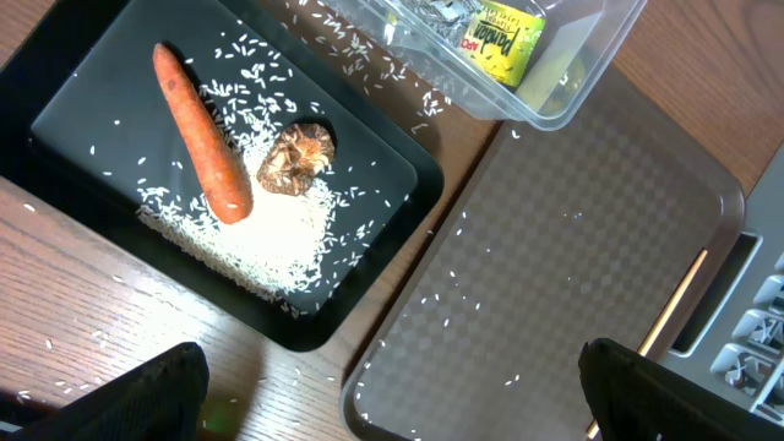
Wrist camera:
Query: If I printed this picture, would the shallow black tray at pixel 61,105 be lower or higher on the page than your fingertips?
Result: higher
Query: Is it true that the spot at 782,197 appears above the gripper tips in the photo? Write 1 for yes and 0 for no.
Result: 1
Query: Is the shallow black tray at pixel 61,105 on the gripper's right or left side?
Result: left
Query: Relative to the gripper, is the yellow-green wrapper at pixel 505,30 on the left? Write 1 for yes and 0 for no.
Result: 0
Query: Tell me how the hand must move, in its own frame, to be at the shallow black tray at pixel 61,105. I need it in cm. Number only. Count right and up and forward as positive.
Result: -23.6, 2.3, 21.5
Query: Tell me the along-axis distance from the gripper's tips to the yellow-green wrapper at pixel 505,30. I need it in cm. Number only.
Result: 28.9
